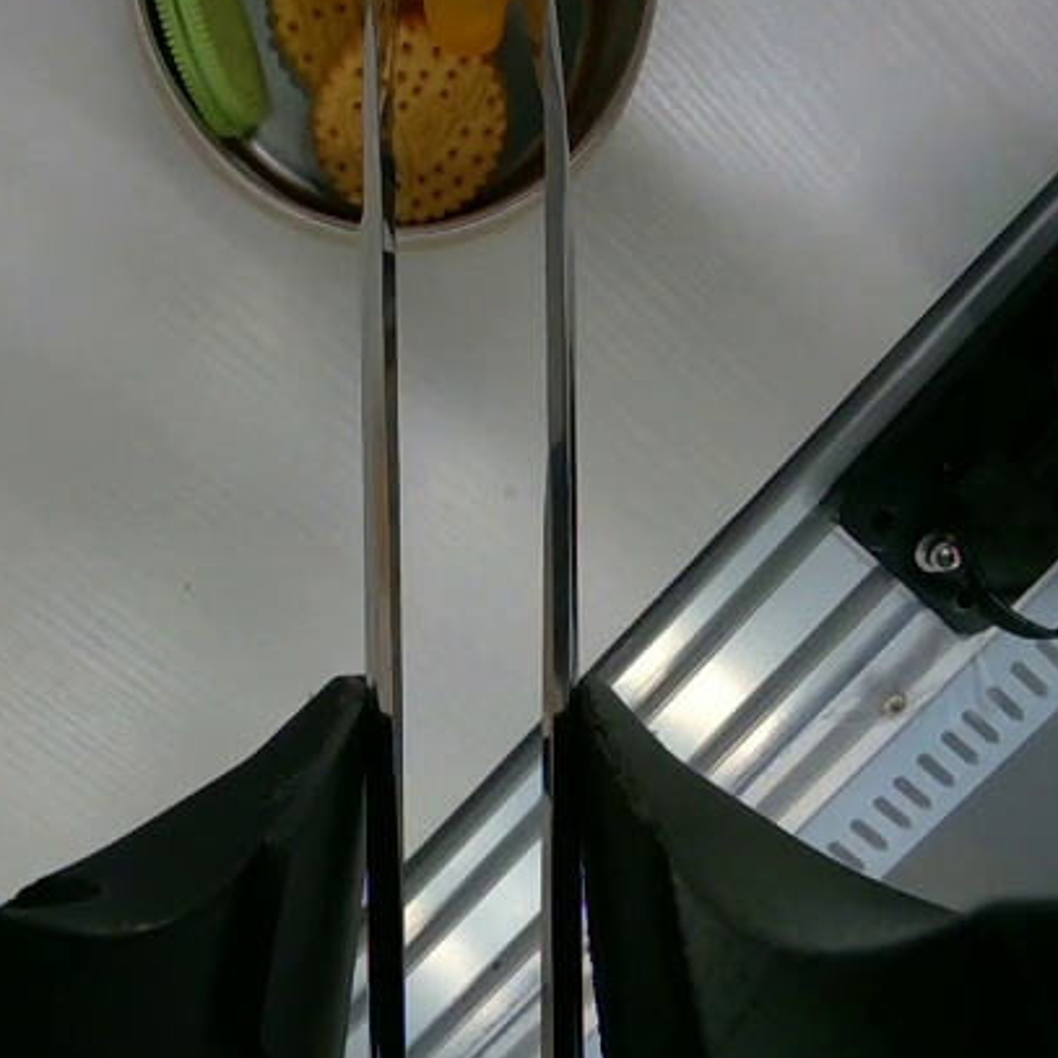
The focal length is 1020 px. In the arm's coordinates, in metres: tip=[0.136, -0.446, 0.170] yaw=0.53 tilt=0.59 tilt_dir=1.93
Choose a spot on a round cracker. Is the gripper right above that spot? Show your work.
Round cracker: at (453, 97)
Where the gripper would land: (409, 482)
Error right in the image ≈ 0.011 m
Error up in the image ≈ 0.099 m
Image right, in the arm's axes = (cos(yaw), sin(yaw)) = (cos(0.53), sin(0.53)) = (0.863, 0.506)
Image up, in the arm's axes = (-sin(yaw), cos(yaw)) = (-0.506, 0.863)
Move = error right × image right + error up × image up = 0.011 × (0.863, 0.506) + 0.099 × (-0.506, 0.863) = (-0.041, 0.091) m
Target = tip + move = (0.136, -0.446) + (-0.041, 0.091) = (0.095, -0.355) m
Length of the move = √((-0.041)² + 0.091²) = 0.100 m
Lined up (within 0.02 m)? 0.100 ≥ 0.02, so no
